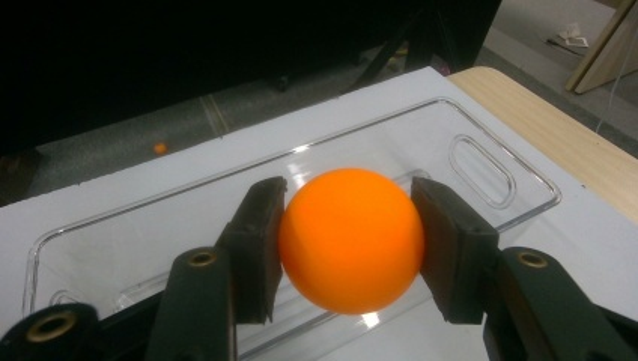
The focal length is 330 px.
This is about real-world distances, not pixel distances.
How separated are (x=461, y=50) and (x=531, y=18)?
95.9 cm

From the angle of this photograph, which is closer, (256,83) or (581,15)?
(256,83)

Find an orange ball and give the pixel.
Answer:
[349,239]

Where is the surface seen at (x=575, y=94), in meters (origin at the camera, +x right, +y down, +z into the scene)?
(1.116, -0.374, 1.407)

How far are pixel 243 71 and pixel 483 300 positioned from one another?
49.92 inches

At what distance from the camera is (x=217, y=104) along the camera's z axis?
1.34m

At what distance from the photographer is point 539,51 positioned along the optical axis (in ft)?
5.31

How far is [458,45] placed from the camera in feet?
4.06

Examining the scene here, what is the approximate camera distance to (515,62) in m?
1.57

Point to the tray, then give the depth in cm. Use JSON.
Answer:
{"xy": [480, 161], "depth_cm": 22.6}

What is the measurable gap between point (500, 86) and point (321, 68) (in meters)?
1.19

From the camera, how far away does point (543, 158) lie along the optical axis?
0.29 meters

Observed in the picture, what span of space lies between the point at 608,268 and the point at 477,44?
117.8cm

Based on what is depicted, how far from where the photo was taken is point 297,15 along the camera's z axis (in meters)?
1.13

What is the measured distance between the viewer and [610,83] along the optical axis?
1.44m

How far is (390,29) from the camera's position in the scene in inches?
54.11

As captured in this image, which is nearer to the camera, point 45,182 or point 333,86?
point 45,182

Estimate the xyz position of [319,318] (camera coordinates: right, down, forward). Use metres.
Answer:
(0.001, 0.059, 0.139)

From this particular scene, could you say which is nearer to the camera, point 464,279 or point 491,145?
point 464,279
